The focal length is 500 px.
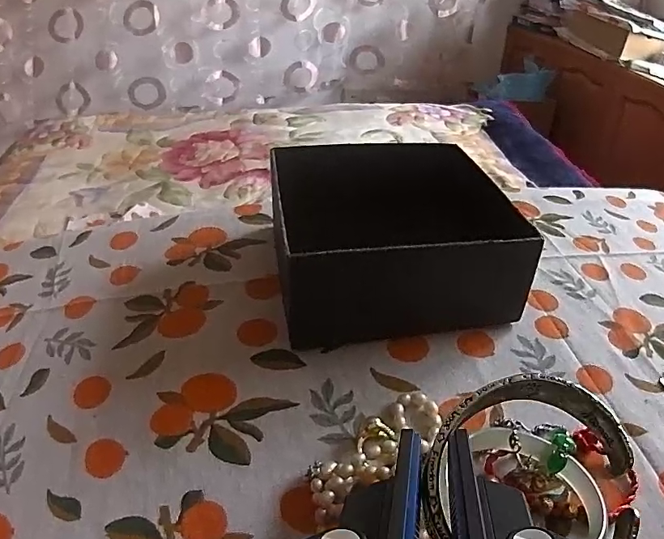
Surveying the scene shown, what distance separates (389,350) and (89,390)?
6.14 inches

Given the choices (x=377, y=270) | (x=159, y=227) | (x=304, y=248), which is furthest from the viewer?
(x=159, y=227)

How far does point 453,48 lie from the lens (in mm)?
2048

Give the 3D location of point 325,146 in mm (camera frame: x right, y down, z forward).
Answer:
(-6, -79, 318)

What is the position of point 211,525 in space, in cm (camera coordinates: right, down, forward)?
(-5.0, 9.6, 17.0)

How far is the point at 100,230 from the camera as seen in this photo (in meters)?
0.34

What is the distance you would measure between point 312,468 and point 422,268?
0.337 ft

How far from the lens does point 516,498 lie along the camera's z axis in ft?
0.28

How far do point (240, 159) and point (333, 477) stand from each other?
1000mm

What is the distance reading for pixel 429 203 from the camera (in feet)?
1.09

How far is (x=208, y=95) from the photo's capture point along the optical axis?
1995mm

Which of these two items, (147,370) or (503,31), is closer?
(147,370)

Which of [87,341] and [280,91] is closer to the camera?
[87,341]

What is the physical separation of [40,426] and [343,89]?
2.10 meters

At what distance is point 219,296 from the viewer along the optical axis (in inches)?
11.16

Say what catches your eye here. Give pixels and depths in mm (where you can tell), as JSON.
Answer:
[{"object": "black box", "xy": [396, 248]}, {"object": "bedspread", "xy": [55, 385], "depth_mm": 226}, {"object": "silver bangle", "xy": [549, 409]}]

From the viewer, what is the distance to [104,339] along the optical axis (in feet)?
0.83

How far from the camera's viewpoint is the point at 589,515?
6.17 inches
